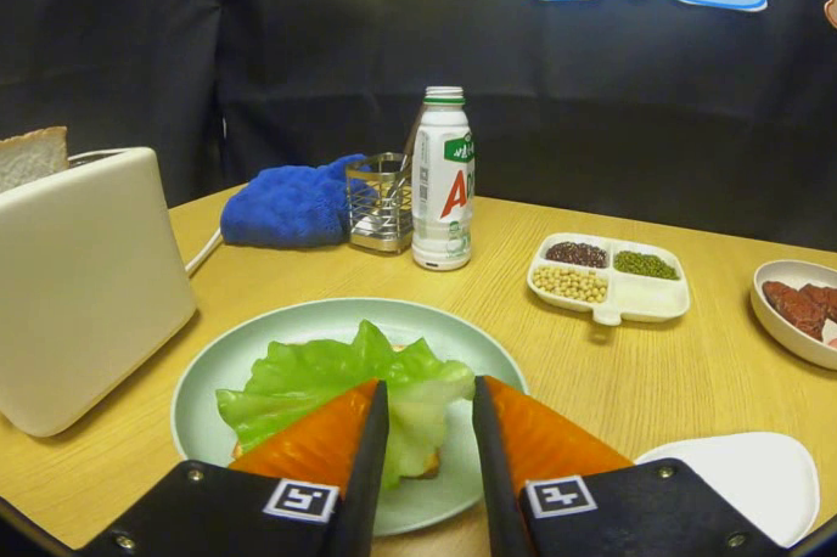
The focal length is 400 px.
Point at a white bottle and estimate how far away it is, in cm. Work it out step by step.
Pixel: (443, 180)
Edge pixels: (410, 179), (473, 179)
Size in pixels = 473 - 410 = 63 px
Real size ≈ 6.2 cm
Distance = focal length * real size / size in pixels = 400 * 6.2 / 63 = 39.4 cm
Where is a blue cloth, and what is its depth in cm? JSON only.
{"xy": [291, 204], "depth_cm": 43.2}
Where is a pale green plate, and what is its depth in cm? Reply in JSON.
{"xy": [217, 369], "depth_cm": 20.2}
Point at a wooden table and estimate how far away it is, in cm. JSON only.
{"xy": [691, 369], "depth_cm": 23.8}
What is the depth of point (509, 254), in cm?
45.0
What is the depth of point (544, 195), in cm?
60.1
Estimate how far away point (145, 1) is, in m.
0.618
